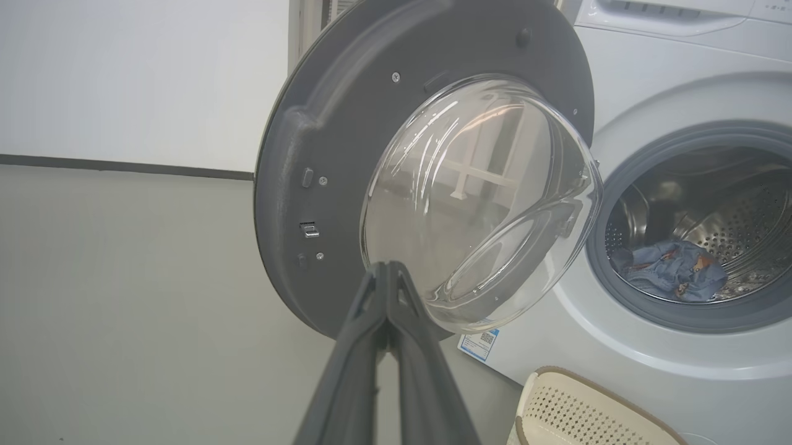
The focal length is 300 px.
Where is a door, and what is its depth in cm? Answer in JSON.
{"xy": [427, 167], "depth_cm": 27.0}
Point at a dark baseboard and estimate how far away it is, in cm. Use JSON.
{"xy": [123, 167], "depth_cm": 134.3}
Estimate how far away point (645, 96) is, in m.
0.399
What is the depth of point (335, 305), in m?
0.320
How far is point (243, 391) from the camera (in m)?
0.538
